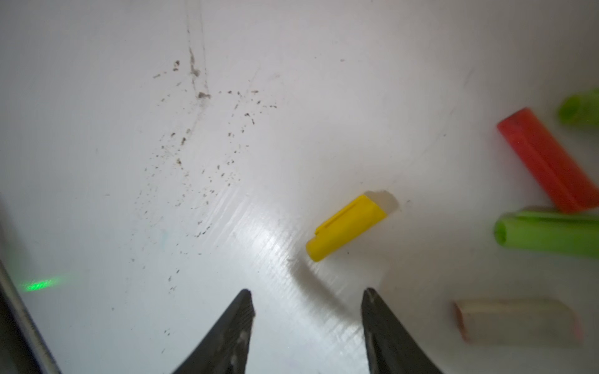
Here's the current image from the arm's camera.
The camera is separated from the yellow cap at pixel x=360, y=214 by 0.10 m.
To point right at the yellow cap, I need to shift 0.03 m right and 0.03 m up.
